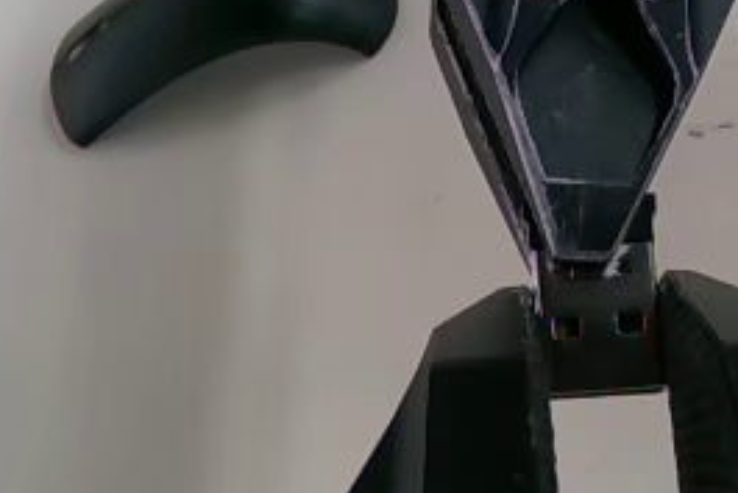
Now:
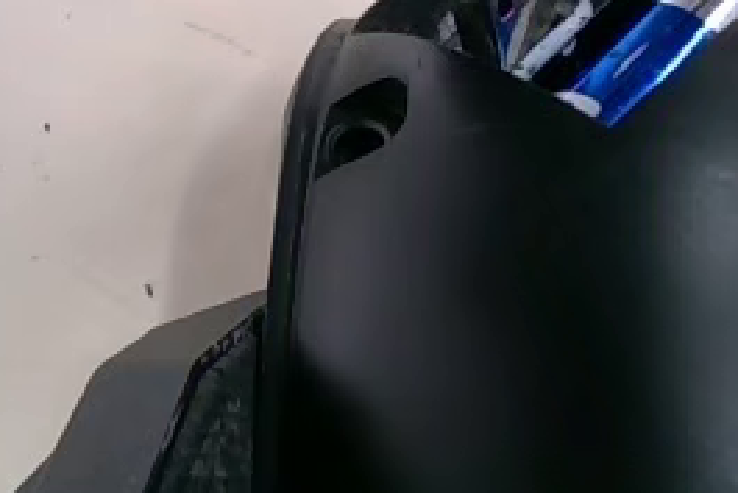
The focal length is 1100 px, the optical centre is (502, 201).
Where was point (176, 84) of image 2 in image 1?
out of view
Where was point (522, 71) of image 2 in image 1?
out of view
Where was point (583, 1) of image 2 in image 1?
out of view
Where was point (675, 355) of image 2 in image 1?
out of view
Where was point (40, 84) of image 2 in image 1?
out of view
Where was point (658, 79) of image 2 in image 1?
out of view
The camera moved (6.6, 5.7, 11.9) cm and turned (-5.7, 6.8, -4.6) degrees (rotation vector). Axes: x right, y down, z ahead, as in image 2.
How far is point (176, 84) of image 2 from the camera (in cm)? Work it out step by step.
Same point in image 1: out of view, so can't triangulate
Depth ≈ 12.8 cm
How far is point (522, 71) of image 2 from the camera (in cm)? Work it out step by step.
Same point in image 1: out of view, so can't triangulate
Depth ≈ 9.7 cm
